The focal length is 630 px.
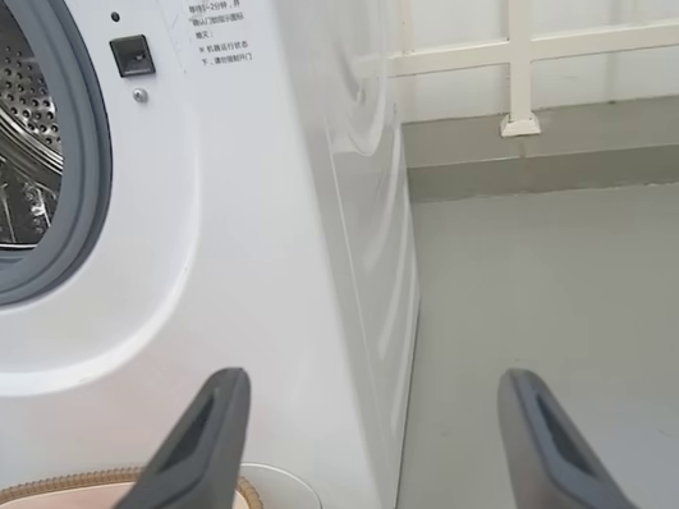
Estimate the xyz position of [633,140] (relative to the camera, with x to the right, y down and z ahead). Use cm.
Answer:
(50.1, -19.4, 106.2)

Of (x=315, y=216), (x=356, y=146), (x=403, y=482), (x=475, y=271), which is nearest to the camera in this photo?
(x=315, y=216)

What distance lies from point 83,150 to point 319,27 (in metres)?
0.163

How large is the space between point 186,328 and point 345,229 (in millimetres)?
130

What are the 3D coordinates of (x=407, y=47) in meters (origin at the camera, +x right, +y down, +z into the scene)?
(0.118, -0.357, 1.102)

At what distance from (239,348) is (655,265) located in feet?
2.219

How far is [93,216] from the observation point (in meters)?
0.419

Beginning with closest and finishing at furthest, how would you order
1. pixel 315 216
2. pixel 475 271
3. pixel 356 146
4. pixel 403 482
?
pixel 315 216
pixel 356 146
pixel 403 482
pixel 475 271

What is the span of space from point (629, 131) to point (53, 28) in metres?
1.011

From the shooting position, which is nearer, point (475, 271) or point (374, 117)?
point (374, 117)

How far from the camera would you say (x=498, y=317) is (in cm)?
82.1

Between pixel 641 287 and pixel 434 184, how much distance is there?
1.299ft

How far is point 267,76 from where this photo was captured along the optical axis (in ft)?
1.090

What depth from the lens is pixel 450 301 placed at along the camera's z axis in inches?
34.52

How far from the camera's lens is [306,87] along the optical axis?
35.7 centimetres

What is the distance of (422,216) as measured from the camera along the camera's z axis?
110.6 cm

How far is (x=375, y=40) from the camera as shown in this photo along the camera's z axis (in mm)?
548

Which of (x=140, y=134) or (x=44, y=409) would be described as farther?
(x=44, y=409)

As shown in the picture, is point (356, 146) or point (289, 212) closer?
point (289, 212)

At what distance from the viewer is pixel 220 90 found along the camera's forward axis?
340 millimetres

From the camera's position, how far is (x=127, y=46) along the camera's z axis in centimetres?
35.4

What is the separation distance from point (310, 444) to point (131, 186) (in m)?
0.231

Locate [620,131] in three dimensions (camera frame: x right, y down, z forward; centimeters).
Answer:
(49.9, -21.8, 110.8)
